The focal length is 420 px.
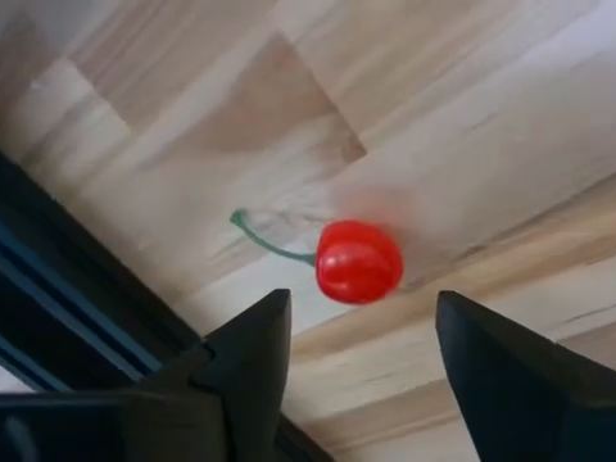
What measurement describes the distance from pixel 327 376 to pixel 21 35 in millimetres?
156

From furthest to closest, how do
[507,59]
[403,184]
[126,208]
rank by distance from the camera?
[126,208], [403,184], [507,59]

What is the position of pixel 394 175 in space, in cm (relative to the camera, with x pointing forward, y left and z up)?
(12.0, -2.5, 1.6)

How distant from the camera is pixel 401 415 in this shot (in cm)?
17.0

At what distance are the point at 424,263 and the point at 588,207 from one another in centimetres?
4.9

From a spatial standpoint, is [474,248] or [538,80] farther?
[474,248]

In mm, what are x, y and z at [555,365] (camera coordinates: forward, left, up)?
(64, -40, -21)

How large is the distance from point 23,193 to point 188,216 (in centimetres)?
6.0

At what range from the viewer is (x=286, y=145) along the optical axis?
123 mm

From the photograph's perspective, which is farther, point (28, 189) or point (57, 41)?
point (28, 189)

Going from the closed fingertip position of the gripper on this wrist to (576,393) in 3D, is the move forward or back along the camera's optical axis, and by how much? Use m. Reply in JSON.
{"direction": "back", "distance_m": 0.053}

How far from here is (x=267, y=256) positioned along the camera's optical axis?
0.14 m

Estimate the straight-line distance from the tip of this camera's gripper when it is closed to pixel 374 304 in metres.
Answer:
0.04

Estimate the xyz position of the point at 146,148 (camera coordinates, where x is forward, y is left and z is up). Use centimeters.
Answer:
(13.6, 5.2, 2.7)

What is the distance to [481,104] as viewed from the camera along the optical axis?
0.10m

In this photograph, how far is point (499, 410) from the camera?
73 millimetres

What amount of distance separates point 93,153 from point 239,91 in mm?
59

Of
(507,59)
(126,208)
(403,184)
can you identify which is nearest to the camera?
(507,59)

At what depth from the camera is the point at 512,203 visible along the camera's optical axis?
11.6cm

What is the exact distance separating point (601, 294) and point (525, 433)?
0.08 m

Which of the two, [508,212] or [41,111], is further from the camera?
[41,111]

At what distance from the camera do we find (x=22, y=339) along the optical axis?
0.625 ft

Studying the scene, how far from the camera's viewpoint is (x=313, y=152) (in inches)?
4.82

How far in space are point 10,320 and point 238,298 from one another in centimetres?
10.9

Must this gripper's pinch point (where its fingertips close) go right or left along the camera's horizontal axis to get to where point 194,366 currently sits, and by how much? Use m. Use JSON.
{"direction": "left", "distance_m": 0.033}

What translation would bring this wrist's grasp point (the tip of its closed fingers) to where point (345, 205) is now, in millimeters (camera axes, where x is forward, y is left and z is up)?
(20, 3, 28)

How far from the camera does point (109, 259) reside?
0.16m
